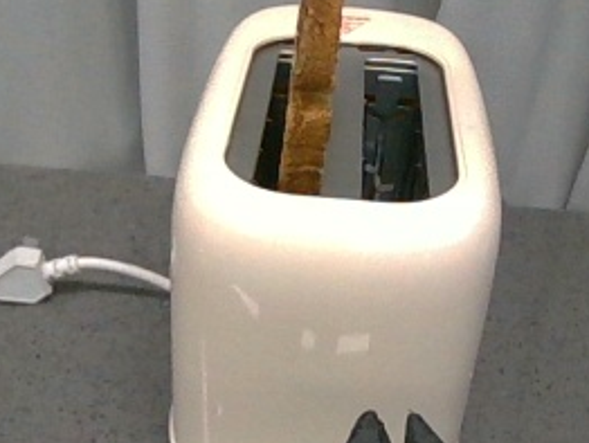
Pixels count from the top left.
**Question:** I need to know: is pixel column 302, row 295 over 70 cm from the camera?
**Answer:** no

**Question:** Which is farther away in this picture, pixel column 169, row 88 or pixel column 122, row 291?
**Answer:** Pixel column 169, row 88 is further.

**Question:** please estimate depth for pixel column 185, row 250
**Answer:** About 34.6 cm.

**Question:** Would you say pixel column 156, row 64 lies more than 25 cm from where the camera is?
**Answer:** yes

